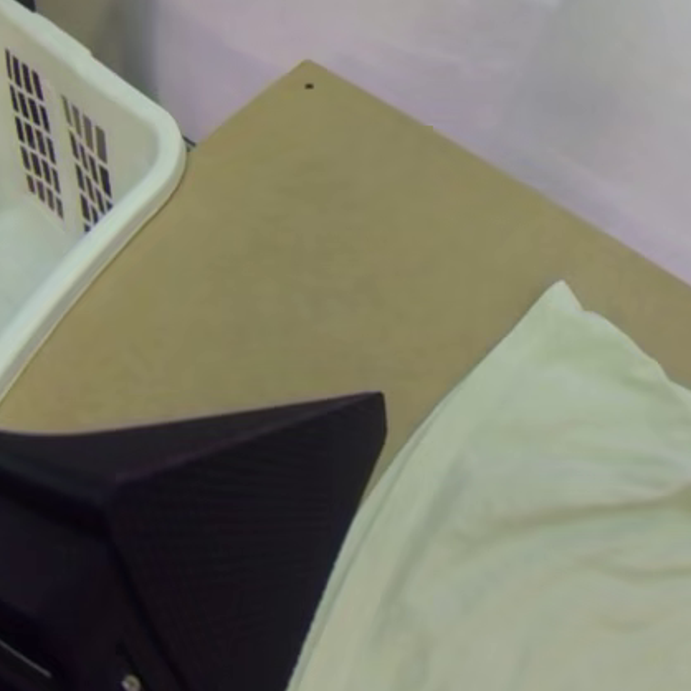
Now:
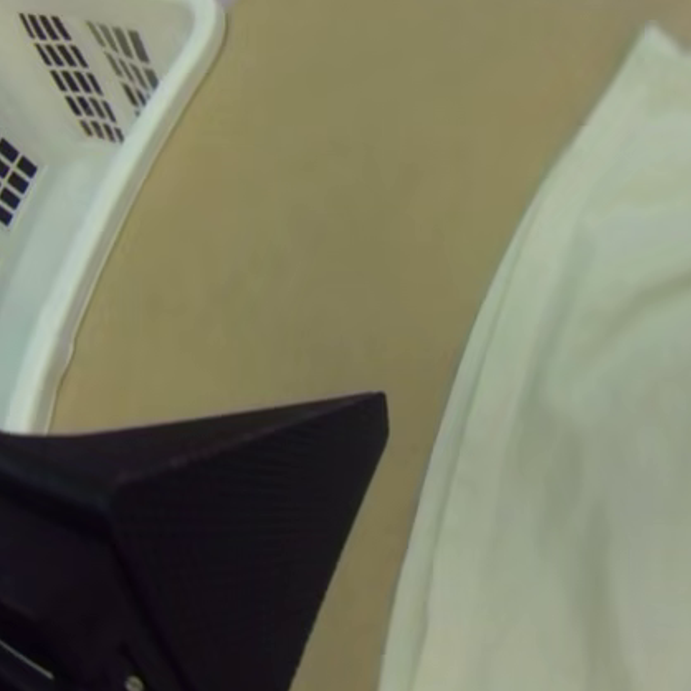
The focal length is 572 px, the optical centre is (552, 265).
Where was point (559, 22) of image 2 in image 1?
[480, 257]
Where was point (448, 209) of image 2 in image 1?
hidden
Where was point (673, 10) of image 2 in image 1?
[582, 270]
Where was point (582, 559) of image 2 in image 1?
out of view
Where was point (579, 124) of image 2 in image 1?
[477, 361]
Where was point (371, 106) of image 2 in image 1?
[298, 298]
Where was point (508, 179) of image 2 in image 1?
[405, 400]
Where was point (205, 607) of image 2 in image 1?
on the gripper
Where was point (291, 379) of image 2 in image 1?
hidden
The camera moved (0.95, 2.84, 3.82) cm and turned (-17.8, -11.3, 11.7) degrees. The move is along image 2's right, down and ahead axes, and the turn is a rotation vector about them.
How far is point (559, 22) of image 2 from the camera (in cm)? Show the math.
Same point in image 1: (480, 257)
Lens distortion: too large to triangulate
Depth ≈ 32.2 cm
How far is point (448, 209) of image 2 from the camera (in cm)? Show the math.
Same point in image 1: hidden, so can't triangulate
Depth ≈ 27.2 cm
